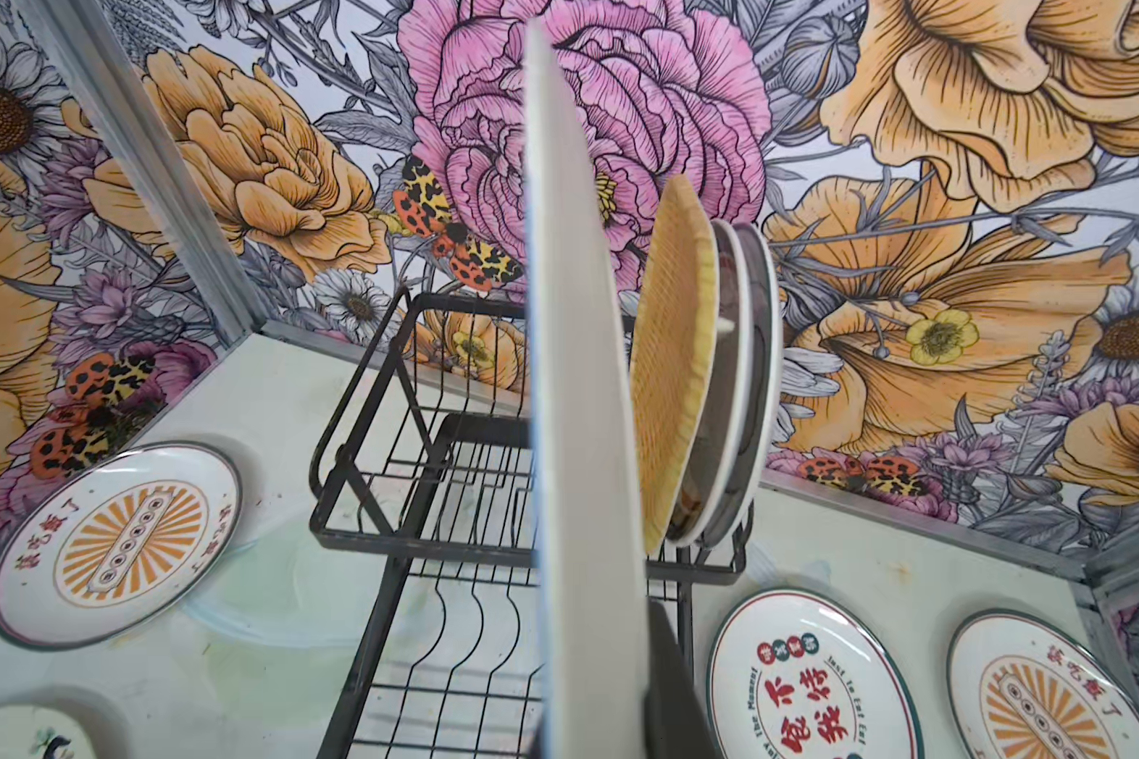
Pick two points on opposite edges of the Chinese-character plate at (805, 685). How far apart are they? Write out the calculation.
Actual span ≈ 19.0 cm
Opposite edges: (708, 674), (899, 674)
Span in pixels = 899 - 708 = 191 px
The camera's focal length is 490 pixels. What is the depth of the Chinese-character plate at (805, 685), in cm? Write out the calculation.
Distance = focal length · actual span / span in pixels = 490 · 19.0 / 191 = 48.7 cm
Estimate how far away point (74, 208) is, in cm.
50.8
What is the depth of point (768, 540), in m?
0.573
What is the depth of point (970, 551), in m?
0.593
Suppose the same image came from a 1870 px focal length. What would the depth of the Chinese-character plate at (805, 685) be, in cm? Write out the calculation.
Distance = focal length · actual span / span in pixels = 1870 · 19.0 / 191 = 186.0 cm
